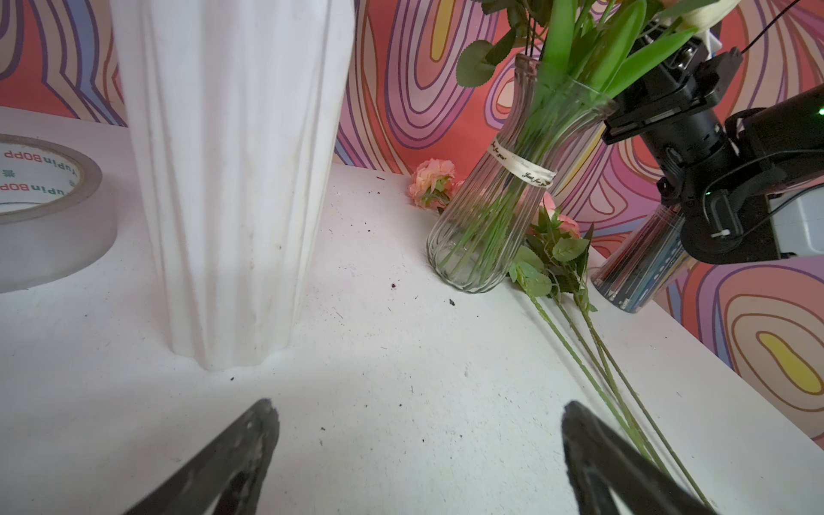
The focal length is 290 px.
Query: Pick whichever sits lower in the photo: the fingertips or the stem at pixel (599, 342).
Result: the fingertips
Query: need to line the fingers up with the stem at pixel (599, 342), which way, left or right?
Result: right
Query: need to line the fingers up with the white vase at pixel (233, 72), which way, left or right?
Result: left
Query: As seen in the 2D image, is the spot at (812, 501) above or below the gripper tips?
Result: below
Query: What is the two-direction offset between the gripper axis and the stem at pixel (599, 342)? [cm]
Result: right by 22.0 cm; down by 15.4 cm
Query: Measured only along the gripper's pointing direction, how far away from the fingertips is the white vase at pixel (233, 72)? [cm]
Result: about 4.3 cm
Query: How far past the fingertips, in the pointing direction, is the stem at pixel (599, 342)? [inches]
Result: about 7.8 in
